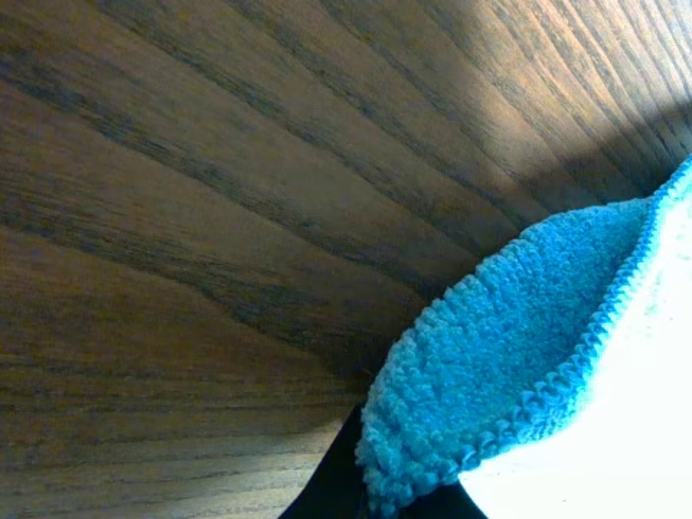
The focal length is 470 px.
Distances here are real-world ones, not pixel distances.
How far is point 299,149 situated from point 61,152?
33 millimetres

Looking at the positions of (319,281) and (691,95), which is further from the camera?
(691,95)

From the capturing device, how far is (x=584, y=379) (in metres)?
0.08

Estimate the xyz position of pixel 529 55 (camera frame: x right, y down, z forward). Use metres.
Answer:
(0.042, -0.047, 0.104)

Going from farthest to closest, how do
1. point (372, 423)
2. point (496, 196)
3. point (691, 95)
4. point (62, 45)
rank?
point (691, 95)
point (496, 196)
point (372, 423)
point (62, 45)

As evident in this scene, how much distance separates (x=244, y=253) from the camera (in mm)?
78

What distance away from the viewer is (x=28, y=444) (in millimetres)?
68

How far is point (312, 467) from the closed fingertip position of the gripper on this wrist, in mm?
18

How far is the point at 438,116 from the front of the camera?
0.09m

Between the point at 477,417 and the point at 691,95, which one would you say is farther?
the point at 691,95

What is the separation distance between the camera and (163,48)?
6.3 centimetres

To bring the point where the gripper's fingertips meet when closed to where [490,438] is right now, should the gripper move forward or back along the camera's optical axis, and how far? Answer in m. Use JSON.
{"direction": "back", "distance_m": 0.022}

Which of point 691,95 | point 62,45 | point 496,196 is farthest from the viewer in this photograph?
point 691,95

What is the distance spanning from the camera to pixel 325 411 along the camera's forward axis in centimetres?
9.8

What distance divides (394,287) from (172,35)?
6.1 cm

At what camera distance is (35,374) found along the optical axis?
0.07 m

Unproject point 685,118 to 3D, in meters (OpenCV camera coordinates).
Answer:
(0.125, -0.052, 0.161)

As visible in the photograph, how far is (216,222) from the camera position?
0.07 m

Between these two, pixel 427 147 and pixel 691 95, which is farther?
pixel 691 95

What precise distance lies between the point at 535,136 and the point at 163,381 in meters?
0.10

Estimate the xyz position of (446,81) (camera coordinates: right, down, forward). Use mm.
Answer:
(20, -35, 92)

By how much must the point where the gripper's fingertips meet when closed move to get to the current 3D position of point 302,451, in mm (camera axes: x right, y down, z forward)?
(-15, 6, 3)

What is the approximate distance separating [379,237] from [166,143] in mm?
43

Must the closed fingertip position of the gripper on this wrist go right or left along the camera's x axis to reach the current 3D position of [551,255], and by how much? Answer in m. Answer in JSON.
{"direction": "right", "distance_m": 0.042}

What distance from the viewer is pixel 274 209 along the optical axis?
0.08m
